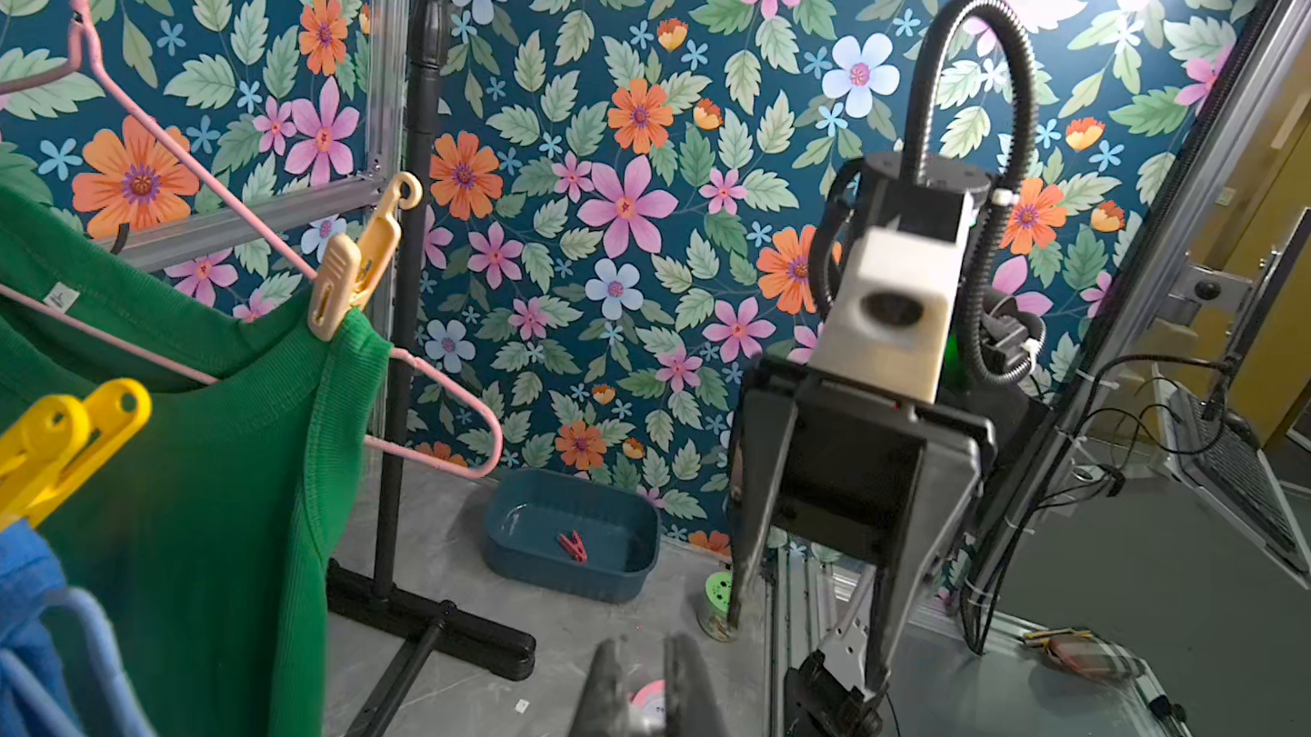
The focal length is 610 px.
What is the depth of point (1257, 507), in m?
0.75
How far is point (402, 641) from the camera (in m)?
0.74
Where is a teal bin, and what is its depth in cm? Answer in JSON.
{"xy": [544, 505], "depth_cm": 97.8}
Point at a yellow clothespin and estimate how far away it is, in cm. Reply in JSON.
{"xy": [71, 433], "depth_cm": 13.5}
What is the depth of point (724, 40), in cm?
78.9
